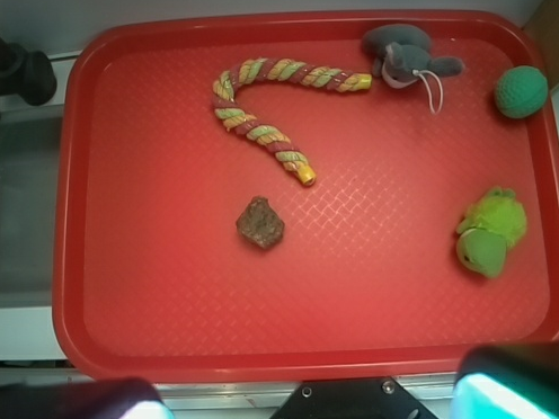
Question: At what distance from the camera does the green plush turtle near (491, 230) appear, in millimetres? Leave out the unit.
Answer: 272

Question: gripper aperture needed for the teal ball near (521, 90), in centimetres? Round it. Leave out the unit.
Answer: 4

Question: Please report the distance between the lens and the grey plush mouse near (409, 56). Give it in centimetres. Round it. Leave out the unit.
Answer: 27

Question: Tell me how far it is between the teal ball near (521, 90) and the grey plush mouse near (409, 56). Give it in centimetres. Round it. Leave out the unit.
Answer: 10

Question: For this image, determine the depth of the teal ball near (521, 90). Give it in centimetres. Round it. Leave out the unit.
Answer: 29

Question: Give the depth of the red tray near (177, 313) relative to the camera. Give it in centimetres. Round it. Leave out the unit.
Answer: 29

